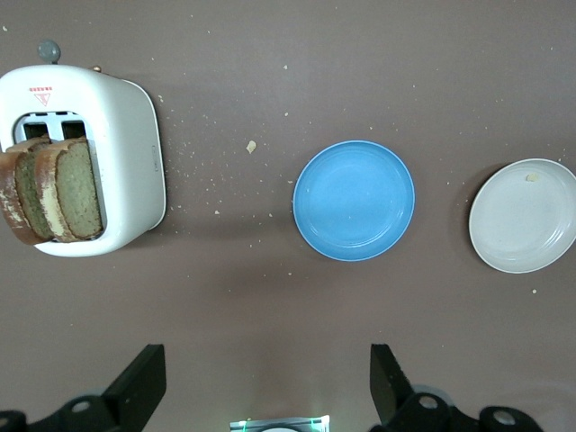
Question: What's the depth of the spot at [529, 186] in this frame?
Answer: ~23.2 inches

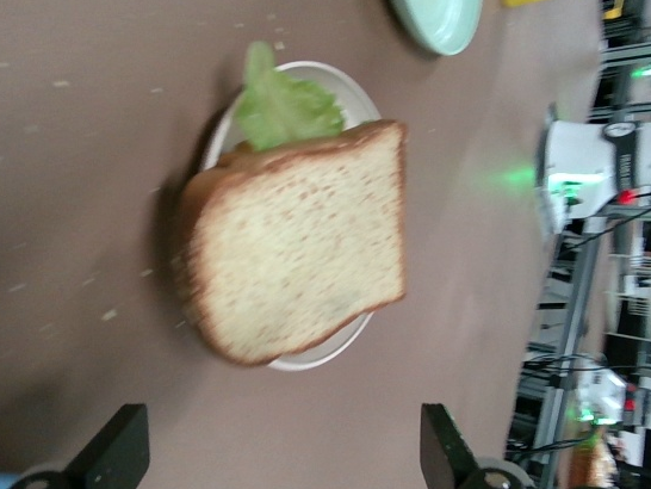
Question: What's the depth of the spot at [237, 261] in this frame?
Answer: ~8.9 inches

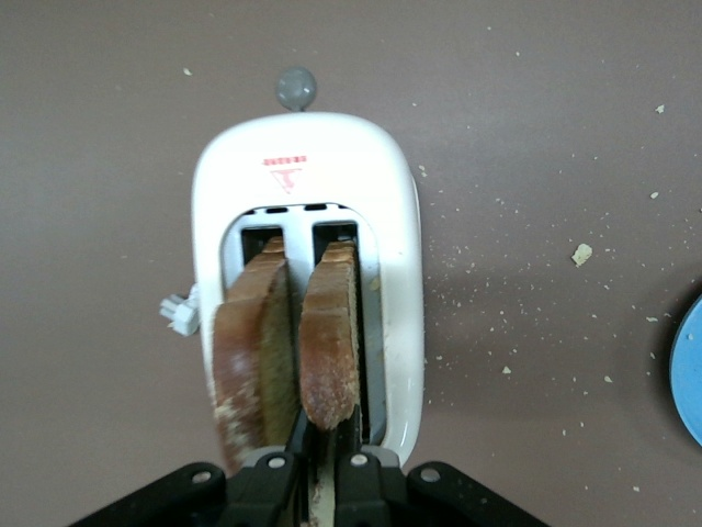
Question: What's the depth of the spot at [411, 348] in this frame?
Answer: ~9.4 inches

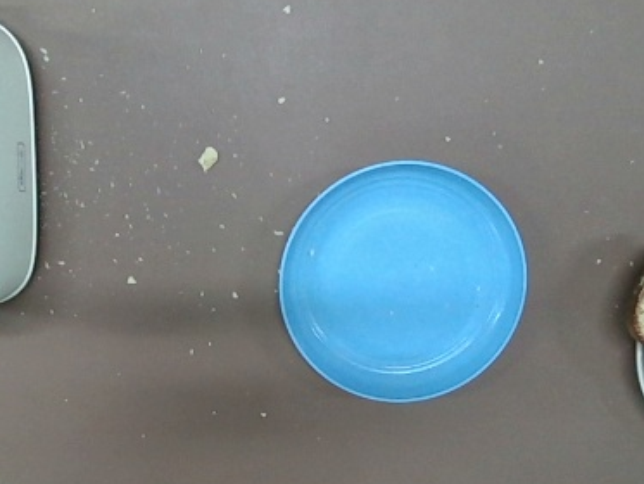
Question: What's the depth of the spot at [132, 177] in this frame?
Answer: ~21.6 inches

